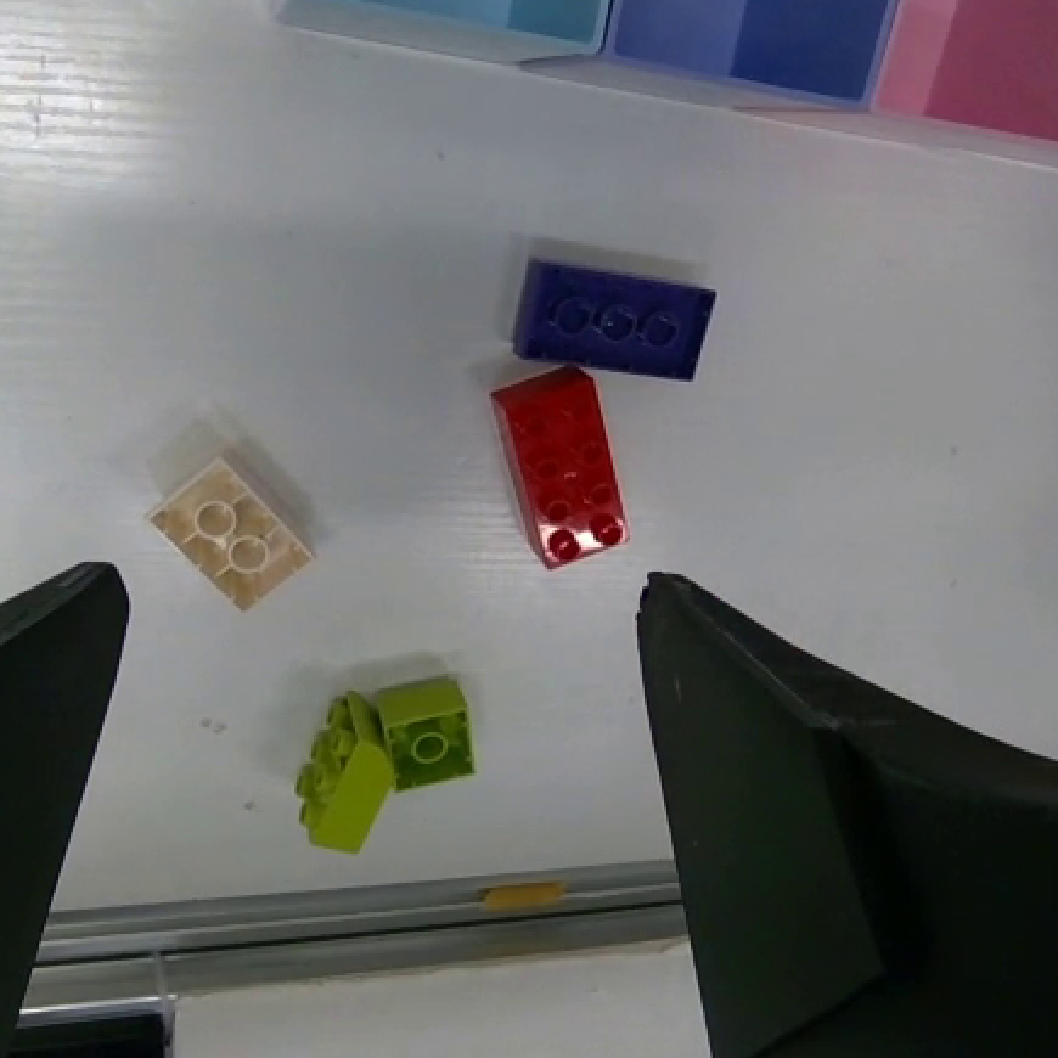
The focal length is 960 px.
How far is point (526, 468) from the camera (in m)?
0.319
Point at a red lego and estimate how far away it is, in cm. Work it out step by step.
Pixel: (550, 414)
Opposite edges: (539, 377), (586, 555)
Size in pixels = √((586 - 539)² + (555 - 377)²) = 184 px
Actual size ≈ 6.5 cm
Depth = focal length × actual size / size in pixels = 960 × 6.5 / 184 = 33.9 cm
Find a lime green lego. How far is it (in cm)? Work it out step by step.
Pixel: (346, 779)
Opposite edges: (317, 846), (376, 712)
Size in pixels = √((376 - 317)² + (846 - 712)²) = 146 px
Actual size ≈ 5.1 cm
Depth = focal length × actual size / size in pixels = 960 × 5.1 / 146 = 33.5 cm
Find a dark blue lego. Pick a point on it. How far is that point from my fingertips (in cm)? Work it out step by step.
Where the fingertips would meet: pixel (369, 590), depth ≈ 14.9 cm
Dark blue lego: pixel (589, 317), depth ≈ 31.2 cm
Forward = object depth - fingertip depth = 31.2 - 14.9 = 16.3 cm
Right of the fingertips ≈ 6.5 cm
Down from the fingertips ≈ -7.1 cm
Distance = √(forward² + right² + down²) = √(16.3² + 6.5² + (-7.1)²) = 18.9 cm
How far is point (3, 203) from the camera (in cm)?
27.3
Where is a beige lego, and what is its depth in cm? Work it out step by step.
Pixel: (222, 524)
Opposite edges: (185, 488), (279, 582)
Size in pixels = √((279 - 185)² + (582 - 488)²) = 133 px
Actual size ≈ 4.4 cm
Depth = focal length × actual size / size in pixels = 960 × 4.4 / 133 = 31.8 cm
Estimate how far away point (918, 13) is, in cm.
30.6
